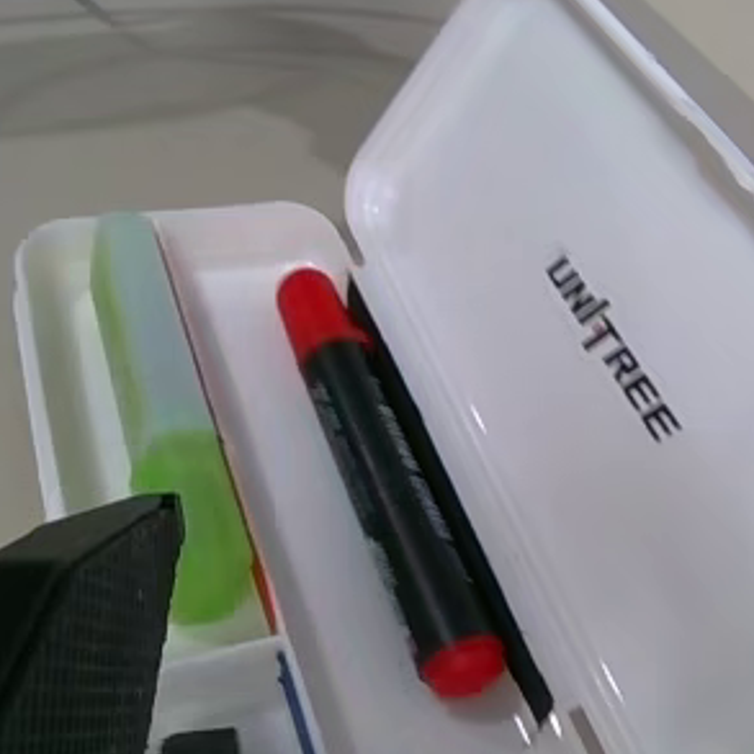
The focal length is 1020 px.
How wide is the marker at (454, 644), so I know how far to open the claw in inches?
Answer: The real width of the marker at (454, 644) is roughly 0.7 inches.
